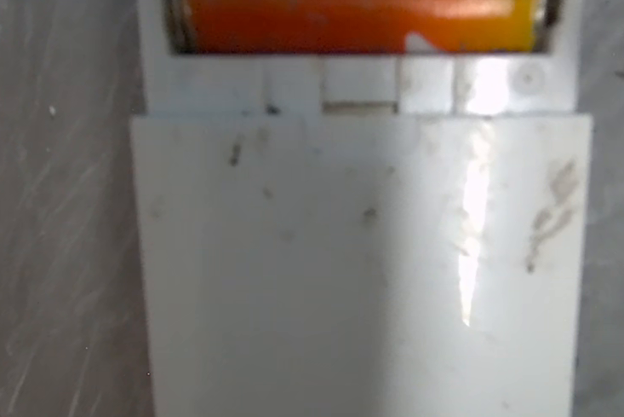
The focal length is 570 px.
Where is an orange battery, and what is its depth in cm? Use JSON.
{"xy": [246, 5], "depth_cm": 6.7}
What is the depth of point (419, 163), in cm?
6.8
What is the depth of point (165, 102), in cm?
6.9
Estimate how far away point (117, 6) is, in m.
0.110
